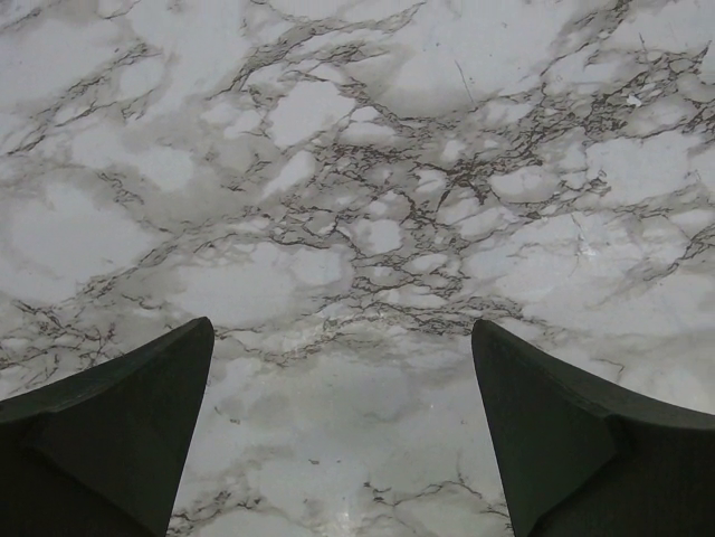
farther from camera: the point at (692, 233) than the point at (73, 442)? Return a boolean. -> True
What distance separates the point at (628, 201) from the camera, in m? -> 0.255m
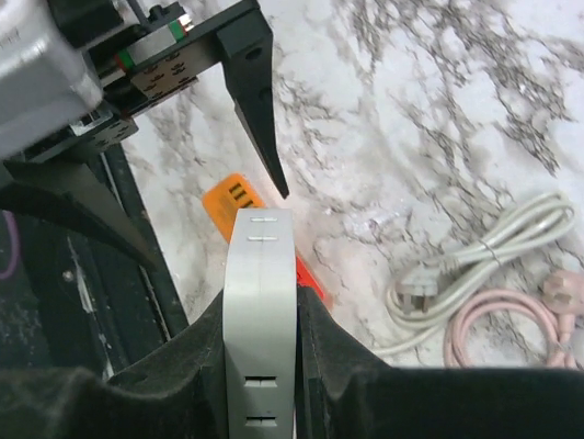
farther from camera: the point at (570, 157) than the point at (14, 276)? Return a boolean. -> False
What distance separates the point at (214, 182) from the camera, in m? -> 0.462m
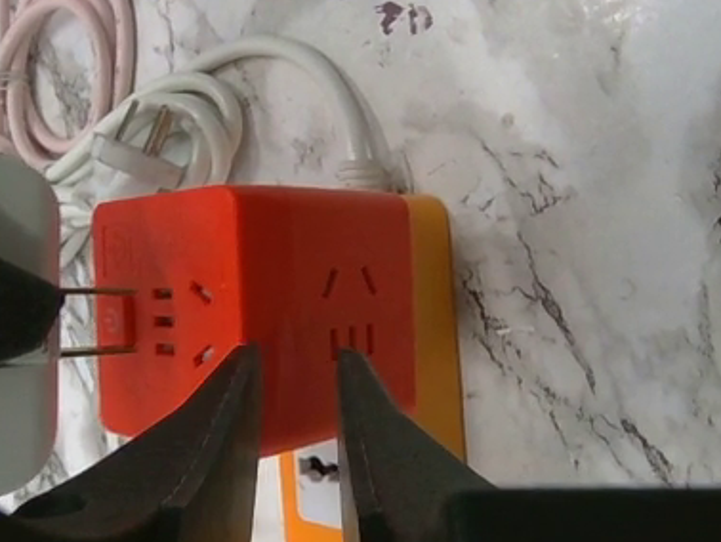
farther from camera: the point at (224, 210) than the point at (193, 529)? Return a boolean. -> True
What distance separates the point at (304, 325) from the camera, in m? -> 0.163m
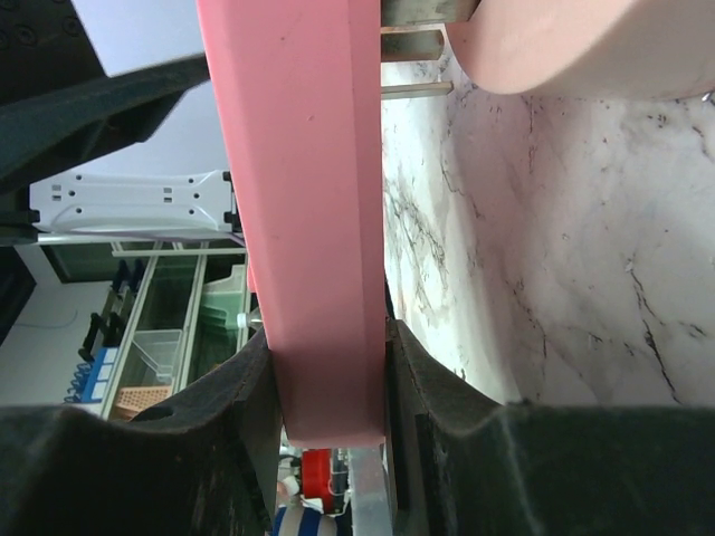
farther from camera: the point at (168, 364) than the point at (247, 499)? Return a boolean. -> True
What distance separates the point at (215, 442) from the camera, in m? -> 0.067m
